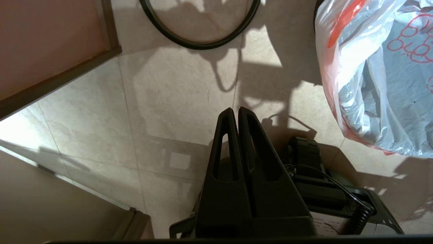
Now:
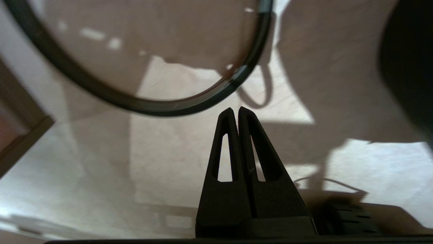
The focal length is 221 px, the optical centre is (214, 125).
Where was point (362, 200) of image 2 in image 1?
[314, 139]
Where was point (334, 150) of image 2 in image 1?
[294, 89]
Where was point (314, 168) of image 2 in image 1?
[281, 106]
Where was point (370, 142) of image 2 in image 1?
[314, 84]
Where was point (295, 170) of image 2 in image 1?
[270, 107]
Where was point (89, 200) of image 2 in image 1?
[115, 131]
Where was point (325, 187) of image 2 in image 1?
[289, 125]
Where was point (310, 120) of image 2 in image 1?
[280, 64]
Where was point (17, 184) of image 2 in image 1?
[65, 110]
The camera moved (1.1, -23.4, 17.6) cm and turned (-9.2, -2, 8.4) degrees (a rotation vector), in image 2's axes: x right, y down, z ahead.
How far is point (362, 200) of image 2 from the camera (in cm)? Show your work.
In image 1: (314, 139)
Lens distortion: small
Without the rotation = (314, 139) rotated by (9.2, 2, -8.4) degrees = (323, 88)
Shift in y = 88 − 200 = -112 px
Pixels from centre = 88 − 125 = -37 px
Depth = (focal length × move down − pixels from centre × move ahead) / shift = (221 × (-23.4) − (-37) × 17.6) / (-112) = (-5171.4 − (-651.2)) / (-112) = -4520.2 / (-112) = 40.4 cm
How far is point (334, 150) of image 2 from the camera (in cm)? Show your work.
In image 1: (294, 89)
Lens distortion: small
Without the rotation = (294, 89) rotated by (9.2, 2, -8.4) degrees = (297, 38)
Shift in y = 38 − 150 = -112 px
Pixels from centre = 38 − 125 = -87 px
Depth = (focal length × move down − pixels from centre × move ahead) / shift = (221 × (-23.4) − (-87) × 17.6) / (-112) = (-5171.4 − (-1531.2)) / (-112) = -3640.2 / (-112) = 32.5 cm
